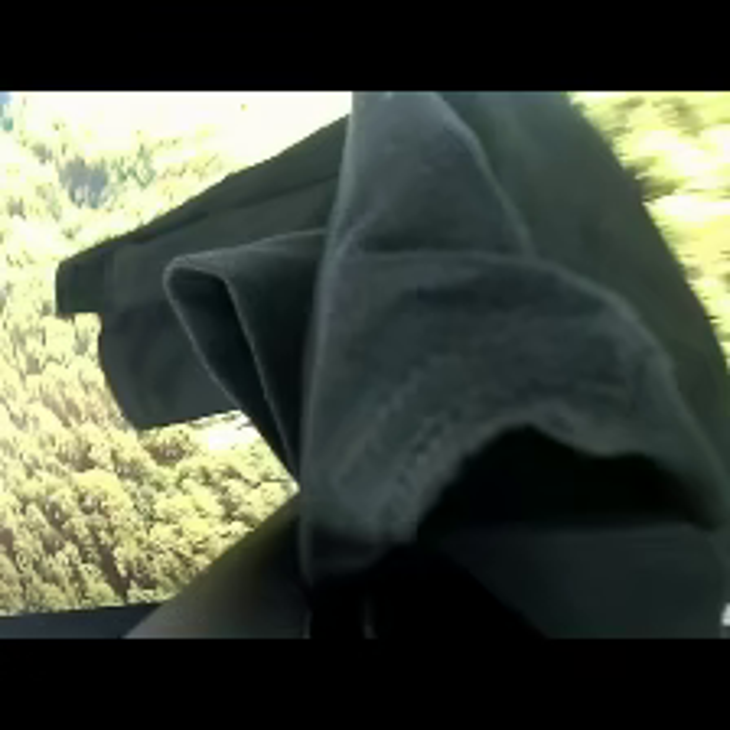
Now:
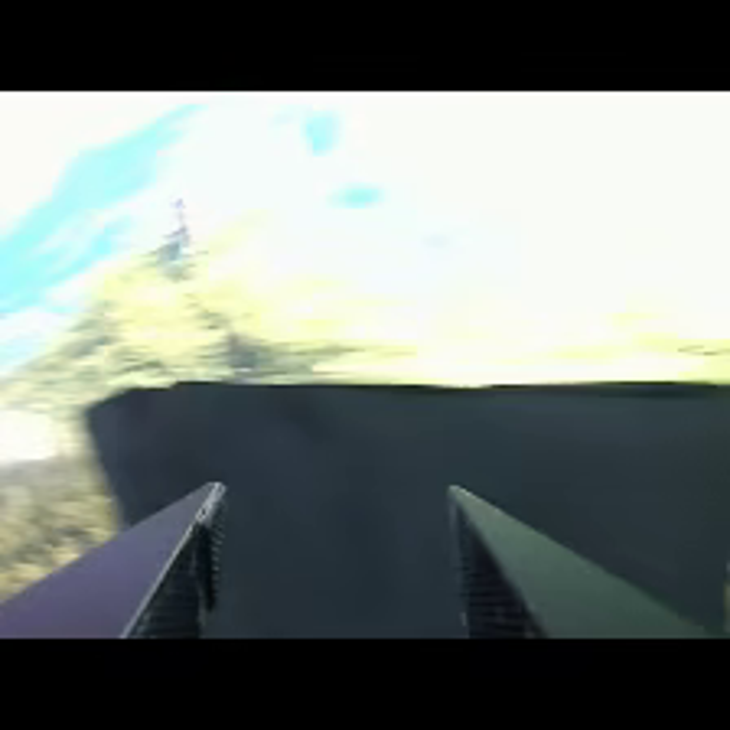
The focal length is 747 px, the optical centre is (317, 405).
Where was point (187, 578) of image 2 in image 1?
on the gripper
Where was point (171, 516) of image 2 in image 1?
on the gripper
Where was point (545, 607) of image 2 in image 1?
on the gripper
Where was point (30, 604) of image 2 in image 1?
on the gripper
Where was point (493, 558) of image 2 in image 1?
on the gripper
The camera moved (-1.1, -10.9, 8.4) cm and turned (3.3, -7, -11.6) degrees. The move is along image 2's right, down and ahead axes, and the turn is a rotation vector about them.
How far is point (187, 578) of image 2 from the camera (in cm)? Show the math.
In image 1: it moves with the camera, so can't triangulate
Estimated depth ≈ 14.4 cm
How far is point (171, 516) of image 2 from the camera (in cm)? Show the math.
In image 1: it moves with the camera, so can't triangulate
Estimated depth ≈ 14.1 cm
